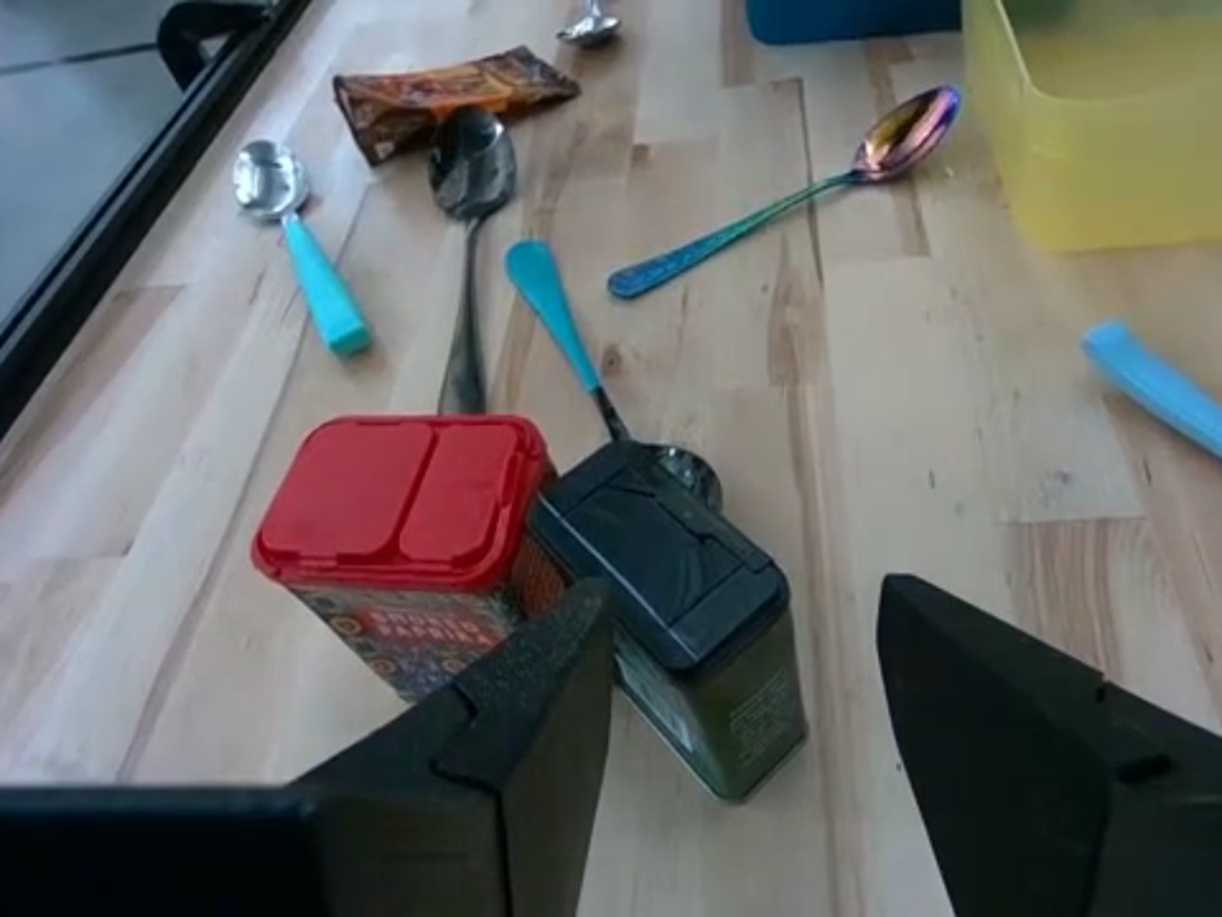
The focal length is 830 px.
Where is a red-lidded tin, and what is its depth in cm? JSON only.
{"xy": [395, 543], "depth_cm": 18.2}
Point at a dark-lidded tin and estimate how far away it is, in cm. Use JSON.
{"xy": [627, 531], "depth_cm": 17.3}
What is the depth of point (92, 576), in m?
0.302
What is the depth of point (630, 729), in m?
0.231
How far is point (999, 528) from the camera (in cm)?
25.0
